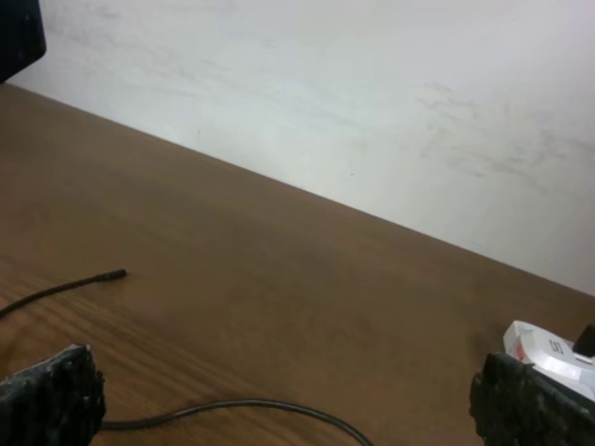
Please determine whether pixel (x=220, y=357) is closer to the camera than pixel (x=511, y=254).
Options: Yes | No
Yes
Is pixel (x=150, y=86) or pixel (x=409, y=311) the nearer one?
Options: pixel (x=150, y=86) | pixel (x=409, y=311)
pixel (x=409, y=311)
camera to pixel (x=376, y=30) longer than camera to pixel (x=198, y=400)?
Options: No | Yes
Yes
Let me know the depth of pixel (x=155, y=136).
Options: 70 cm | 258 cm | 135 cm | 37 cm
70 cm
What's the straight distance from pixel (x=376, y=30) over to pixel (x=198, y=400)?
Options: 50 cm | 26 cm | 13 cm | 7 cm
50 cm
